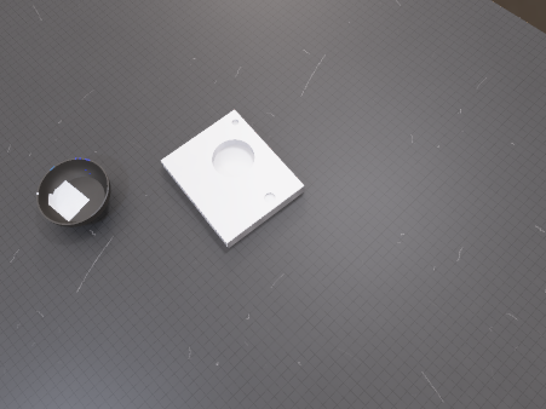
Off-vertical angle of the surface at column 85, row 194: 90°
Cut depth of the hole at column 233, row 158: 0.5 in
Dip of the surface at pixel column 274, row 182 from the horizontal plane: 0°
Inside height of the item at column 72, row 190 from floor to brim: 0.9 in
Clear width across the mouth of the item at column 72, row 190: 3.1 in
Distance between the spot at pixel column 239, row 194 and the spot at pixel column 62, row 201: 8.1 in
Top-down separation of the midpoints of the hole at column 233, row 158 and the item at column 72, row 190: 7.1 in
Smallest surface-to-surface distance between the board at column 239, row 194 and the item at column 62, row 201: 2.4 in
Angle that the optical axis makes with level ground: 66°
